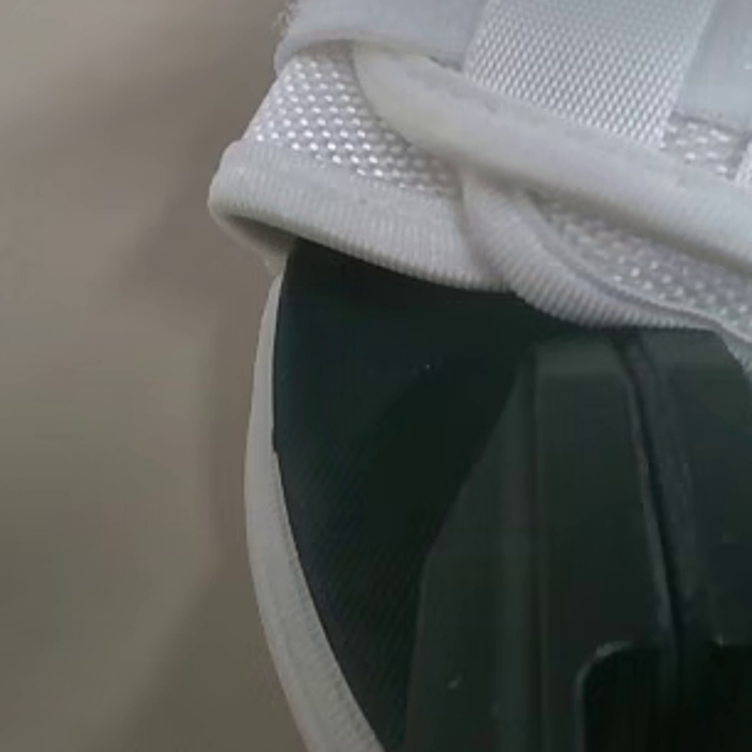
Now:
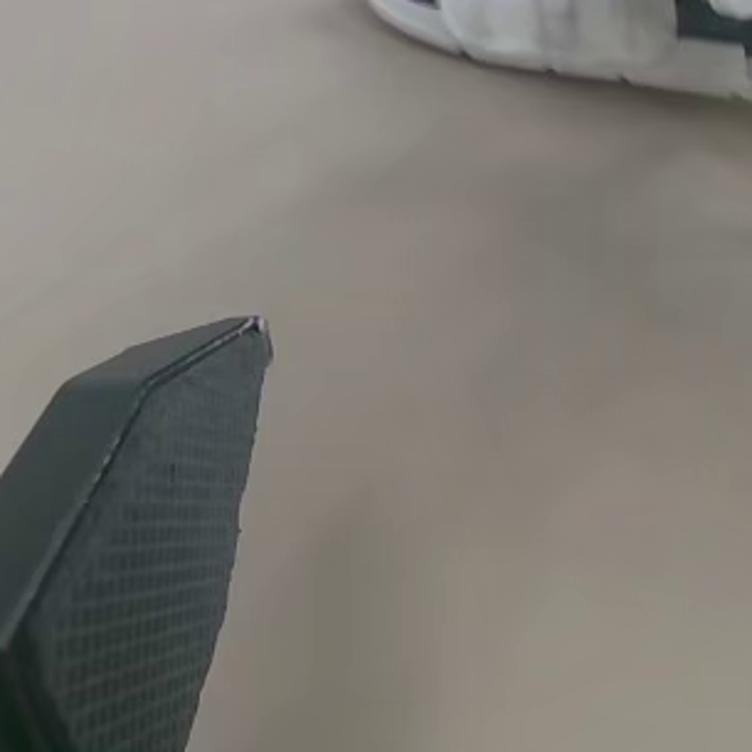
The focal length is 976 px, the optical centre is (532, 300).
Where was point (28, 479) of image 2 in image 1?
on the gripper
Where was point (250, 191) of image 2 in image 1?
out of view
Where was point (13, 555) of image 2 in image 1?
on the gripper
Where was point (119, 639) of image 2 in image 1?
on the gripper
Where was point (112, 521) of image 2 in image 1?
on the gripper
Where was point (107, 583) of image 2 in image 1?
on the gripper
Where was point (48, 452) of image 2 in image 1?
on the gripper
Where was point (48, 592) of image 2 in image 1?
on the gripper
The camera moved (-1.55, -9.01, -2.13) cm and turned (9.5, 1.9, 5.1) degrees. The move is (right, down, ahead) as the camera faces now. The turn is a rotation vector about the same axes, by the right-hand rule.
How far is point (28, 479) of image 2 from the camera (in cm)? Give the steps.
In image 1: it moves with the camera, so can't triangulate
Depth ~ 6.5 cm
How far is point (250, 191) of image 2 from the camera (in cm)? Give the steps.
In image 1: out of view, so can't triangulate
Depth ~ 32.2 cm
